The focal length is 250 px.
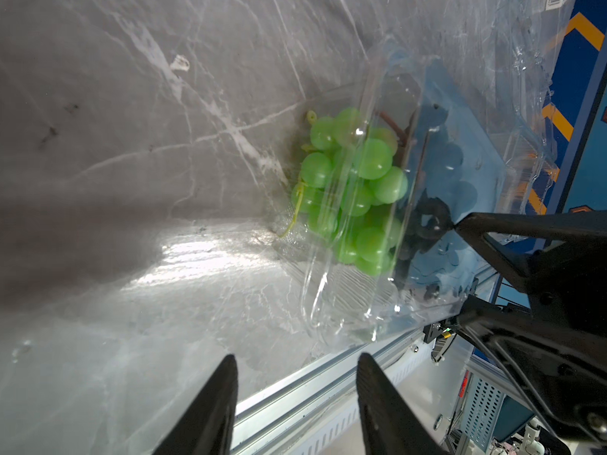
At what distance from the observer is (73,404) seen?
11.5 centimetres

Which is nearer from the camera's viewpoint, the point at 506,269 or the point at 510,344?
the point at 510,344

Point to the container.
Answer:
(321, 306)

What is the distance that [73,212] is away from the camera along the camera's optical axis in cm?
9.8

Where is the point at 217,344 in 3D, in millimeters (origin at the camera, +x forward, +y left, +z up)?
(157, 53, -67)

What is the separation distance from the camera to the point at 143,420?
0.455 ft

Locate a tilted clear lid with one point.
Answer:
(455,158)

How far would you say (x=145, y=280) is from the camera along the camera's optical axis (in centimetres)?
12.1

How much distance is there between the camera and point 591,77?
522mm

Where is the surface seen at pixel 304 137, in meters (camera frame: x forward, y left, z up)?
(0.160, -0.001, 0.053)

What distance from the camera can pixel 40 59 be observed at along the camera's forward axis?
8.2 centimetres

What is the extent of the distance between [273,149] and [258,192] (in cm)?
2.5

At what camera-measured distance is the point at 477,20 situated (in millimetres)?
263

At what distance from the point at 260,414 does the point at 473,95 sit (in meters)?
0.381

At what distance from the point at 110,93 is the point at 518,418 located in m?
1.039

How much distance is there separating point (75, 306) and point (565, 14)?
76.3 centimetres

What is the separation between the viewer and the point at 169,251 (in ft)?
0.408

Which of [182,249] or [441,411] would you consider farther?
[441,411]

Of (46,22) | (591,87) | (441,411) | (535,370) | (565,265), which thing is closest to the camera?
(46,22)
